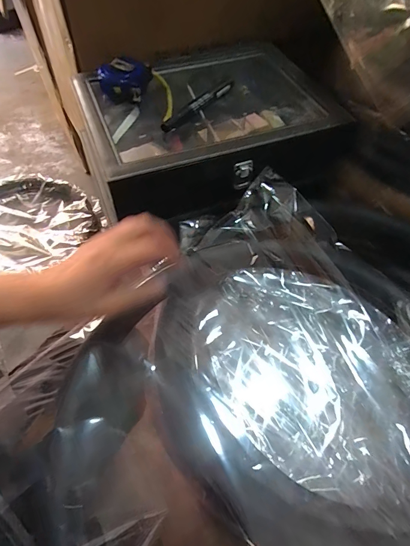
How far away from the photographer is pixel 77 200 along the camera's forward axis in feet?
3.30

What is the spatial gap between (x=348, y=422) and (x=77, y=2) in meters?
0.67

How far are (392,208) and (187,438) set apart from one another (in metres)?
0.40

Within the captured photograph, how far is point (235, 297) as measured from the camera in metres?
0.41

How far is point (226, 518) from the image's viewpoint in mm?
339

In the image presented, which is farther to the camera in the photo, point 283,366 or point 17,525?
point 283,366

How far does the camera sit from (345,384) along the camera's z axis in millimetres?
378

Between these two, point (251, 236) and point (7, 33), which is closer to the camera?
point (251, 236)

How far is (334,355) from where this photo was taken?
38.9 centimetres

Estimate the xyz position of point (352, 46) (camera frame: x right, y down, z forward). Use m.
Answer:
(0.186, -0.287, 0.433)

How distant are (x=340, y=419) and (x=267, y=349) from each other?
0.10 meters

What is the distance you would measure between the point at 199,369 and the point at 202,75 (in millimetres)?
470

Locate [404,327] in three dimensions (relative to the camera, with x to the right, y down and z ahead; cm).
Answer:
(21.8, 5.9, 37.5)

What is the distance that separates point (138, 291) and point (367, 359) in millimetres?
261

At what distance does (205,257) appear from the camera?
396 millimetres

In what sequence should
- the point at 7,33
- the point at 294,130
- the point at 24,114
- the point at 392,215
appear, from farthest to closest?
the point at 7,33
the point at 24,114
the point at 392,215
the point at 294,130

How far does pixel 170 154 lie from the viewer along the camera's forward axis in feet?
1.34

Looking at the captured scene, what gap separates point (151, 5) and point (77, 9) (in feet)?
0.39

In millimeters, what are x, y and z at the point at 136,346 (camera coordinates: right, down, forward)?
(-75, 82, 378)

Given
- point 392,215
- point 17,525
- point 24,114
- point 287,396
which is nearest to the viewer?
point 17,525

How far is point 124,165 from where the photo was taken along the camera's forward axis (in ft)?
1.32

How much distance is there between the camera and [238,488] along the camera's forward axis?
0.35 m

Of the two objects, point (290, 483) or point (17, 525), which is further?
point (290, 483)
